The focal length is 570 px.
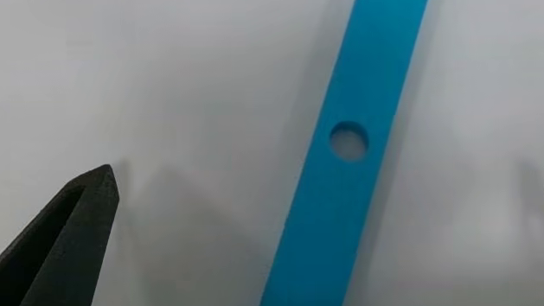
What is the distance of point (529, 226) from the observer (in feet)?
0.475

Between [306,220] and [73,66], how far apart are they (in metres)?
0.074

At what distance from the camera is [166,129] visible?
0.148 m

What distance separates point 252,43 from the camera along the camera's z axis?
0.158 m

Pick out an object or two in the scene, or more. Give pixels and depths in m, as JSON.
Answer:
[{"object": "loose blue strip", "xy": [339, 162], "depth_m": 0.139}]

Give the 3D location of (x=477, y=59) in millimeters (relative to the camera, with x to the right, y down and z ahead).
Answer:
(58, -26, 160)

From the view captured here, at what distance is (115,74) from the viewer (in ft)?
0.499

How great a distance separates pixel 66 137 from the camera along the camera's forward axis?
0.145 meters

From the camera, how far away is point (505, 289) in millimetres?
139

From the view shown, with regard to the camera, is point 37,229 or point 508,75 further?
point 508,75

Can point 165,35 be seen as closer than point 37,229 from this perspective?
No

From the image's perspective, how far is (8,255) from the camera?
0.311 feet

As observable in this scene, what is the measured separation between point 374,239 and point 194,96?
0.060m

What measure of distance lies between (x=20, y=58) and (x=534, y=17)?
144 mm

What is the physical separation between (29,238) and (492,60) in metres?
0.128

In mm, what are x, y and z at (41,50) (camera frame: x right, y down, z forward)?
(-60, -26, 153)

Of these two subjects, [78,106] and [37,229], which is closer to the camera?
[37,229]

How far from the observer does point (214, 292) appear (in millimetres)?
135
